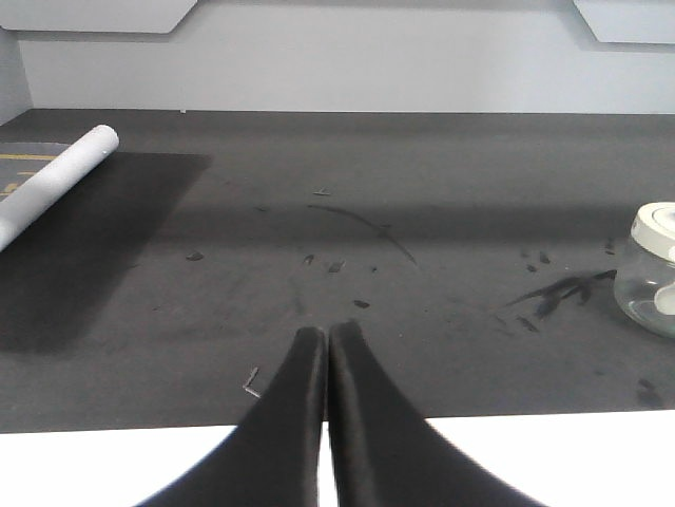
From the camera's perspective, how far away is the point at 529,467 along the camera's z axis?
0.264 meters

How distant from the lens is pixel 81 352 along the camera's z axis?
1.176ft

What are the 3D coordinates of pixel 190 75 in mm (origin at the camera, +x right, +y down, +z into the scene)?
(-238, -271, 913)

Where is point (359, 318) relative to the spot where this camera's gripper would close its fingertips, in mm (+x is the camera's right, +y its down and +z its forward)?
(25, 37, 279)

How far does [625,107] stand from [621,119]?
2.54 inches

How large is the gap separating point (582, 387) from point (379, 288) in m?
0.164

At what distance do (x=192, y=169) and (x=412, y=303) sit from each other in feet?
1.250

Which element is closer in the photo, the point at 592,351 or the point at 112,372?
the point at 112,372

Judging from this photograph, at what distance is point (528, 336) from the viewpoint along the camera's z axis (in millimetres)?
385

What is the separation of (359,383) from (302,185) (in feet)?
1.823

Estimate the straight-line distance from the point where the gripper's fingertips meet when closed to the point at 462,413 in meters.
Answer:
0.230

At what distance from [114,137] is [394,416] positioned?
0.692m

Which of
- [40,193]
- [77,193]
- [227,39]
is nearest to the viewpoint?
[40,193]

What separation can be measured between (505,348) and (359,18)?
0.682 m

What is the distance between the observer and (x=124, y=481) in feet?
0.830

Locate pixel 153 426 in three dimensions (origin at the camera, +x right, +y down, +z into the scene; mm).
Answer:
(-101, 114, 304)

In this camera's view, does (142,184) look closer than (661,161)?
Yes

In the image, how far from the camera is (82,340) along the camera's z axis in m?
0.369

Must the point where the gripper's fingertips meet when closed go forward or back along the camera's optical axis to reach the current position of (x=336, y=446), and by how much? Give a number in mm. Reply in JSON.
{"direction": "back", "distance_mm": 27}

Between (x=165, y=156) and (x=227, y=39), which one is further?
(x=227, y=39)

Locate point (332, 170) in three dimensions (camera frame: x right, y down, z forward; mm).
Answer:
(9, -79, 686)

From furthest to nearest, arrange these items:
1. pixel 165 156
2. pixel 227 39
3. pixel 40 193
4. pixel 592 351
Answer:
pixel 227 39, pixel 165 156, pixel 40 193, pixel 592 351

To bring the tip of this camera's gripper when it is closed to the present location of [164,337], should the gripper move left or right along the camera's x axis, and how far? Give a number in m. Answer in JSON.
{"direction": "left", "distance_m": 0.117}

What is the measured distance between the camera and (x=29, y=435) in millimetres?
272

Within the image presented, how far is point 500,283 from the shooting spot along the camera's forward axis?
0.450 metres

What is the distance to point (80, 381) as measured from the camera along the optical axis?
334mm

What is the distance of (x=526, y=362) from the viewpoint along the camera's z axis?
14.17 inches
